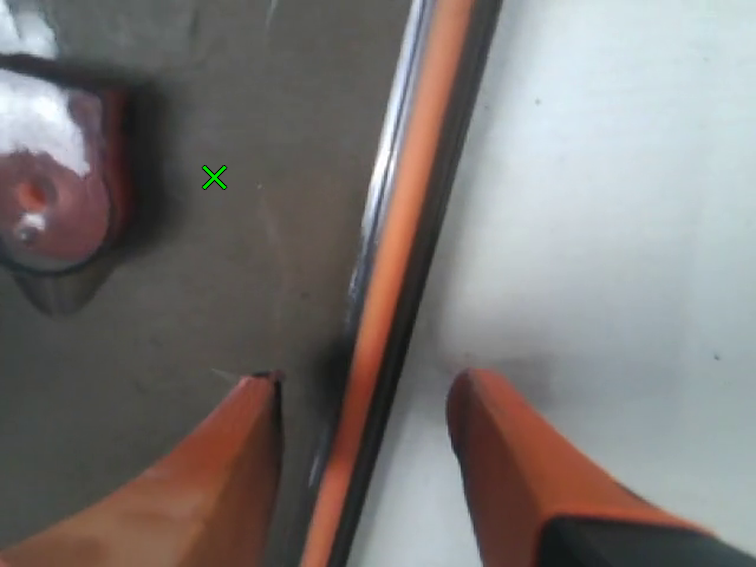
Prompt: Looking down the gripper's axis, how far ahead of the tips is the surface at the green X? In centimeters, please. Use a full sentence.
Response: Looking down the gripper's axis, the fingertips are behind the surface at the green X by 1.9 centimeters.

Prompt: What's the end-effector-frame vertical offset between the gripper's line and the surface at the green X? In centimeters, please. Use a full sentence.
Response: In the gripper frame, the vertical correction needed to align with the surface at the green X is 4.5 centimeters up.

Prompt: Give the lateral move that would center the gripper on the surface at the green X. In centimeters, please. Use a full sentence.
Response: Seen from the wrist camera, the surface at the green X is offset from the fingertips by 3.3 centimeters to the left.

